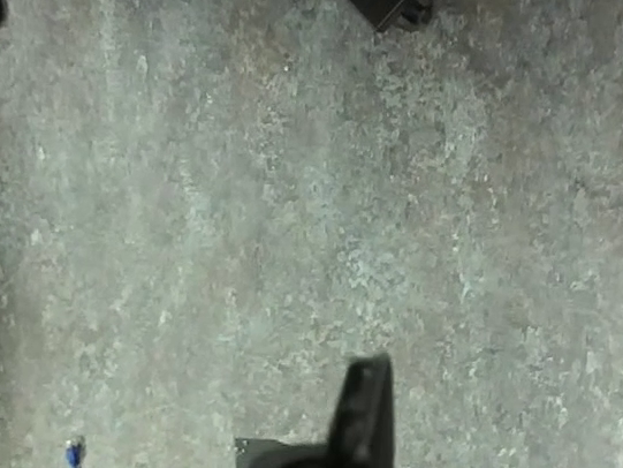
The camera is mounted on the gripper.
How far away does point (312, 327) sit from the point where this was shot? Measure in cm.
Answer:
In camera coordinates, point (312, 327) has a depth of 106.0cm.
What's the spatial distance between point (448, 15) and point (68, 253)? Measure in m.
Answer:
The estimated distance from point (68, 253) to point (448, 15) is 0.610m.
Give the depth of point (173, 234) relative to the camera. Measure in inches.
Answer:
Along the camera's viewing axis, point (173, 234) is 45.0in out.
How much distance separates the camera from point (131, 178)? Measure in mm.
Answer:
Relative to the camera, point (131, 178) sits at a depth of 1169mm.
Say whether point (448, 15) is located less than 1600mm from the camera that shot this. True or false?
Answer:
true
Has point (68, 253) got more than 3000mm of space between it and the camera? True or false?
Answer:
false
